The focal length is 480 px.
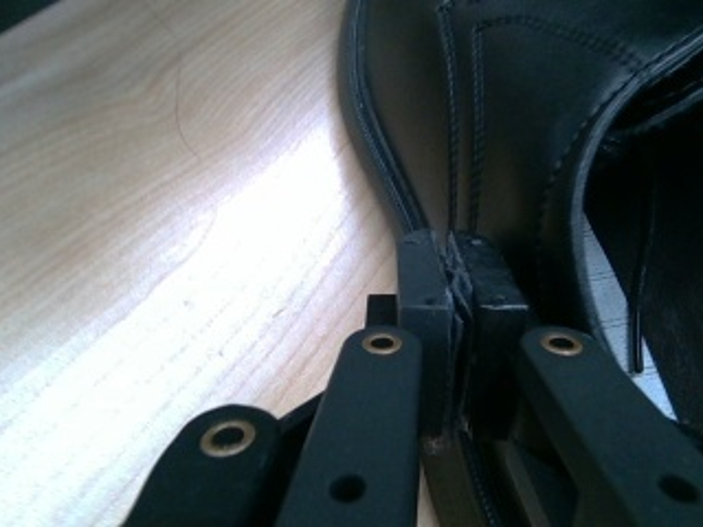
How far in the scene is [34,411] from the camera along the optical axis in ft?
0.418

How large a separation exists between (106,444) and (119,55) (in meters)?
0.125

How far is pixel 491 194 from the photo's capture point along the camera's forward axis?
3.94 inches

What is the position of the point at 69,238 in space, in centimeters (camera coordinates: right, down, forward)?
(-8.1, -0.7, 14.4)

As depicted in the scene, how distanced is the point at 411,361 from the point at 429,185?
0.078 metres

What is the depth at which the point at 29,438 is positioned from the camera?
12.5 centimetres

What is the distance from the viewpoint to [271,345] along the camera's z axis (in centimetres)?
14.5

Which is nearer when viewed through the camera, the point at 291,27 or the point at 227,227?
the point at 227,227

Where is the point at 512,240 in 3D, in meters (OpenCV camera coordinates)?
(0.033, -0.005, 0.095)

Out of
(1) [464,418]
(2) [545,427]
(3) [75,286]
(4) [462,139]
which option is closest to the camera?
(2) [545,427]

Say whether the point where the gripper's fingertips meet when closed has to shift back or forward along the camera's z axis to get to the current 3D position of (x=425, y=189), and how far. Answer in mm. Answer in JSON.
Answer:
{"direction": "forward", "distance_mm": 32}

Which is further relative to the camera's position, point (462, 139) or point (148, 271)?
point (148, 271)

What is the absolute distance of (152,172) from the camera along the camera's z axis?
0.157m

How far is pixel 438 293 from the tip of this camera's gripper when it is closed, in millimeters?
27

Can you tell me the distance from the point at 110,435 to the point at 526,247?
11.4 centimetres

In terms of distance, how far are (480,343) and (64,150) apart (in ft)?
0.459

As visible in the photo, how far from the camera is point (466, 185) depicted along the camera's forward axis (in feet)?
0.367

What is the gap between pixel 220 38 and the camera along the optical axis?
180 millimetres

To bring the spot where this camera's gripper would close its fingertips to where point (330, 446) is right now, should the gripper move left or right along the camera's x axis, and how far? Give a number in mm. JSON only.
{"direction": "left", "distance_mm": 22}

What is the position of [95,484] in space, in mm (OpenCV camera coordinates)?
(-64, 55, 125)

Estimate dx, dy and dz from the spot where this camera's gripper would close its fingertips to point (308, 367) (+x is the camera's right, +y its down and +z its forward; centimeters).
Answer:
(-3.2, 2.9, 3.5)

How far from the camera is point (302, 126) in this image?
17.5 cm

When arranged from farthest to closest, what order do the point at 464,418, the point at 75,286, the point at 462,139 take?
the point at 75,286 → the point at 462,139 → the point at 464,418

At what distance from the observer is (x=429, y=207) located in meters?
0.141

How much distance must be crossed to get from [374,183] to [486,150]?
0.237 ft

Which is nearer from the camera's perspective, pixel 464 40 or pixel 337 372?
pixel 337 372
